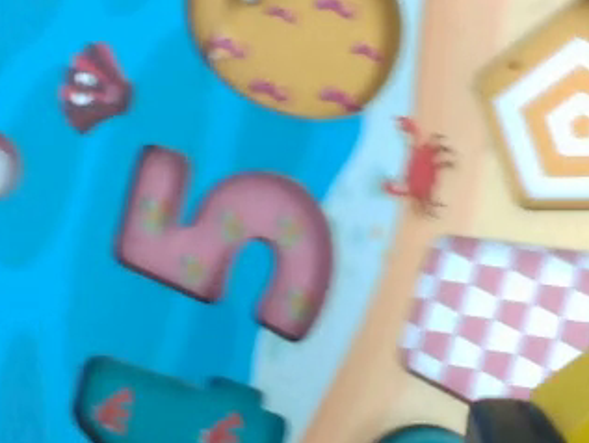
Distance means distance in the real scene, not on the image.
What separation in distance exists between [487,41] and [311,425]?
0.07 meters

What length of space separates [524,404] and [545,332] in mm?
85

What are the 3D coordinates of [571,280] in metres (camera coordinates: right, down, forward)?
(0.047, 0.010, 0.194)

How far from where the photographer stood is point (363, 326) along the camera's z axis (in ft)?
0.64

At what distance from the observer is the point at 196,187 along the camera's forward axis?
198mm

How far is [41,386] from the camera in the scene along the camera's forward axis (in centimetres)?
20.4

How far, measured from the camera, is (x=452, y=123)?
0.19 metres

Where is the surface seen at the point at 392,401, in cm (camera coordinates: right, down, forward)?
(1.7, 3.1, 19.6)

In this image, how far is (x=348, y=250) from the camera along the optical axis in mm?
195

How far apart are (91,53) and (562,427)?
118 mm

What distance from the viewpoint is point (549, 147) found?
192 millimetres

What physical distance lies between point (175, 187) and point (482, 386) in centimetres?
6.4

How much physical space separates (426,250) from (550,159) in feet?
0.09

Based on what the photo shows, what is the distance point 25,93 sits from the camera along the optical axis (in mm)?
200

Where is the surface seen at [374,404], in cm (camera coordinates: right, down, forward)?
(1.4, 3.2, 19.7)

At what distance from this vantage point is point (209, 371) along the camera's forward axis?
0.20 metres

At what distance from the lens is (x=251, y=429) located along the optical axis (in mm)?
202

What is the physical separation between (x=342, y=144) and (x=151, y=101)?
34mm
